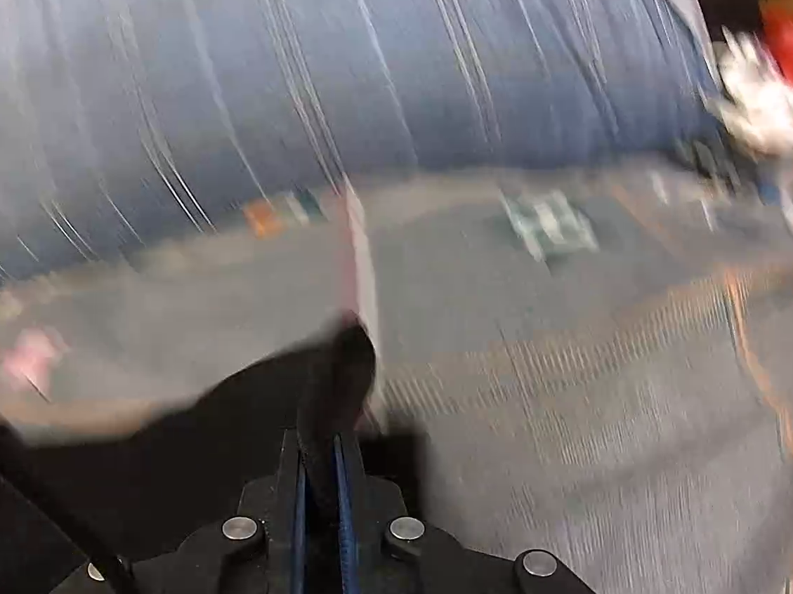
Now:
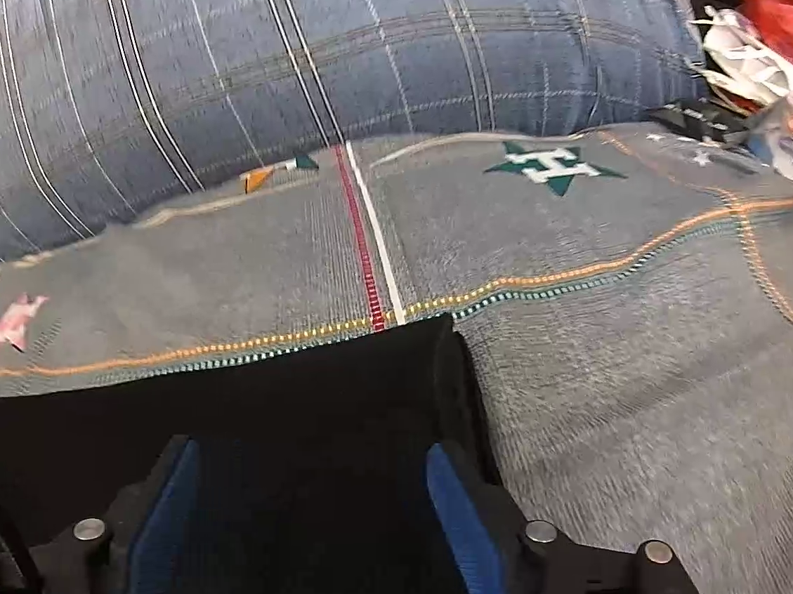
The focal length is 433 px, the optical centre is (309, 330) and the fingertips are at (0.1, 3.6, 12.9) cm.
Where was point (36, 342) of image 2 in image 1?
[59, 390]
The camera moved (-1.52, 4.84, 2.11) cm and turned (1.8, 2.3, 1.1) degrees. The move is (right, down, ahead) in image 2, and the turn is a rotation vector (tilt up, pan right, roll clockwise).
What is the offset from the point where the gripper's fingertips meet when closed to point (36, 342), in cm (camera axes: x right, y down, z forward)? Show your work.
Match in image 1: (59, 390)
Lens distortion: too large to triangulate
Depth by eye ~ 28.7 cm
Right of the camera ~ -21.1 cm
Down from the camera ~ 0.9 cm
From the fingertips = (right, down, depth) - fingertips = (-21.1, 0.9, 28.7) - (0.1, 3.6, 12.9) = (-21.2, -2.7, 15.8) cm
Between the fingers? no
